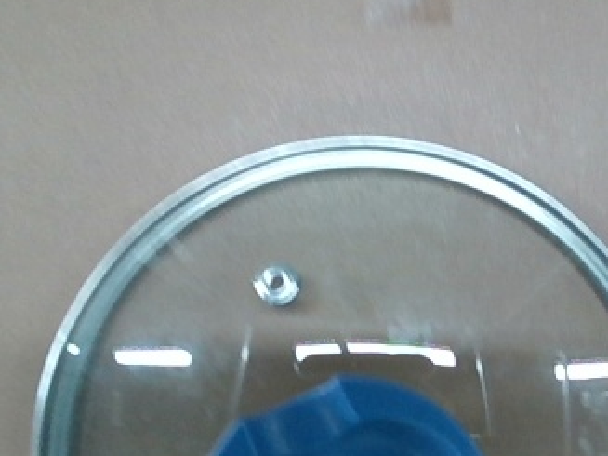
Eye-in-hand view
So is the lid at (x=357, y=261) further from the camera than 40 cm, would you say? no
The spot at pixel (x=203, y=146) is how far from the camera? Tell me briefly. The spot at pixel (x=203, y=146) sits 20.0 cm from the camera.
Tell me the distance between the spot at pixel (x=155, y=140) and the lid at (x=357, y=261). Answer in a sentence. A string stretched from the spot at pixel (x=155, y=140) to the lid at (x=357, y=261) would measure 6.4 cm.
Distance of the spot at pixel (x=155, y=140) from the lens? Answer in a sentence. The spot at pixel (x=155, y=140) lies at roughly 20.1 cm from the camera.
the spot at pixel (x=185, y=147) further than 50 cm from cam no
Judging from the image, how far is the spot at pixel (x=333, y=207) from the spot at pixel (x=185, y=147)? Answer in a sentence. The distance of the spot at pixel (x=333, y=207) from the spot at pixel (x=185, y=147) is about 4.4 cm.
